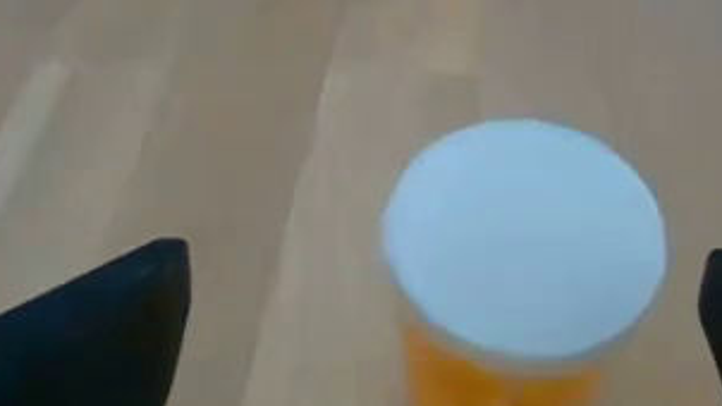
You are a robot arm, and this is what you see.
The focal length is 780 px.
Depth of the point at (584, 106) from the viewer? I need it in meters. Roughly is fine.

Roughly 0.23 meters.

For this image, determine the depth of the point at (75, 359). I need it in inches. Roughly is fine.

It's about 3 inches away.

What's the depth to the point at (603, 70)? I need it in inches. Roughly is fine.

9 inches.

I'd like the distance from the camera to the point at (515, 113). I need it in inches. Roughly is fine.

That's 9 inches.

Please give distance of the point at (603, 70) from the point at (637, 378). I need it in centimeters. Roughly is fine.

Roughly 10 centimeters in a straight line.

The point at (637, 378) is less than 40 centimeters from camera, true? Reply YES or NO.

YES.

